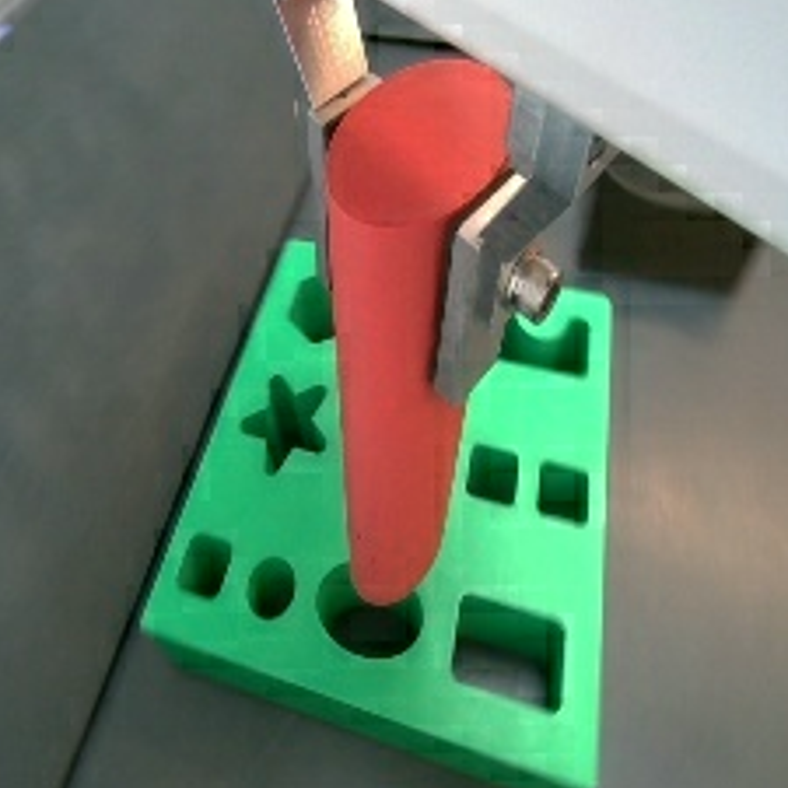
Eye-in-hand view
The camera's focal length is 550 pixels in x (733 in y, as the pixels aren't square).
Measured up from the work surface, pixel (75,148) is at 118 millimeters.
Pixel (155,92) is 103 millimeters above the work surface.
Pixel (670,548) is 0 millimeters above the work surface.
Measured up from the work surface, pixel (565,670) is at 50 millimeters.
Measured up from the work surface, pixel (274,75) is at 50 millimeters.
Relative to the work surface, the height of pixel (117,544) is 24 millimeters.
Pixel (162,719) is 0 millimeters above the work surface.
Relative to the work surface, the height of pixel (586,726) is 50 millimeters.
